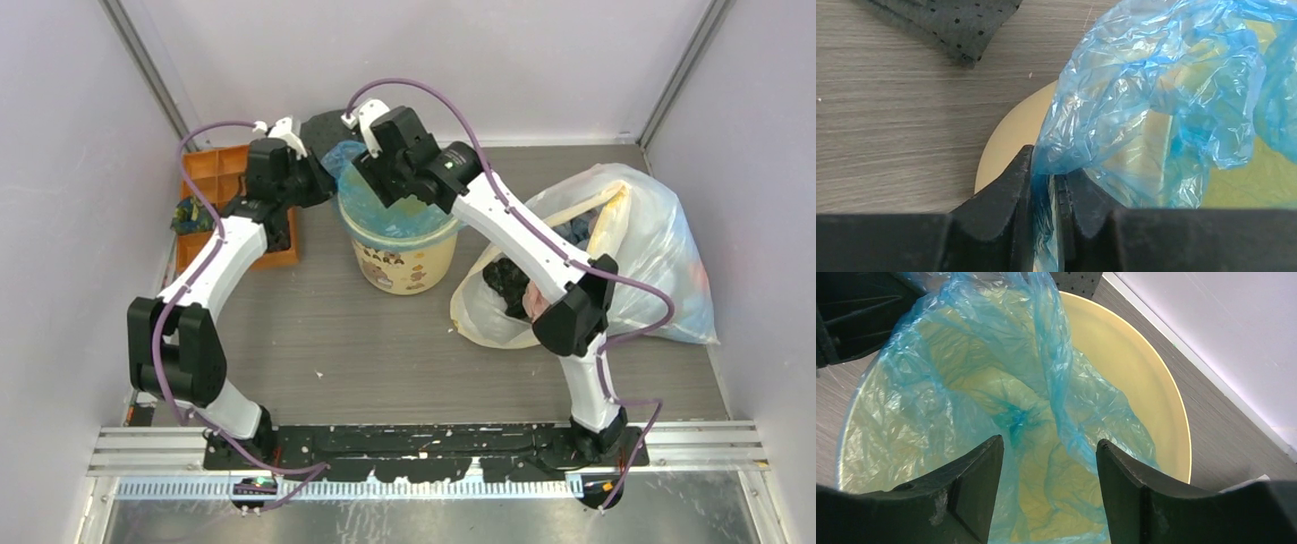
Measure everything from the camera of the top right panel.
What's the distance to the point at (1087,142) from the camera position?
Roughly 12.3 cm.
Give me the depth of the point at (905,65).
Somewhere near 31.9 cm.
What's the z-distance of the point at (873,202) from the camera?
Looks like 30.0 cm.
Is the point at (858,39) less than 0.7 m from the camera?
yes
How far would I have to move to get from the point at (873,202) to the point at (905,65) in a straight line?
I get 11.7 cm.
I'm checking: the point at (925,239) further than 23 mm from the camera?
yes
